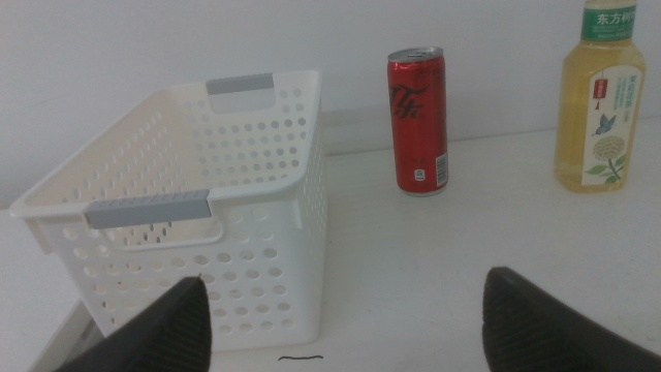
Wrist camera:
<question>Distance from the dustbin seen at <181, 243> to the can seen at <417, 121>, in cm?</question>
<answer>27 centimeters</answer>
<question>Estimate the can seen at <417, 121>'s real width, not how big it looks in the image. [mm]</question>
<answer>53 millimeters</answer>
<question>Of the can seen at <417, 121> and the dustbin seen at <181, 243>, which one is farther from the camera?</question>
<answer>the can</answer>
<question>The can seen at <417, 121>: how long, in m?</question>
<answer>0.15 meters</answer>
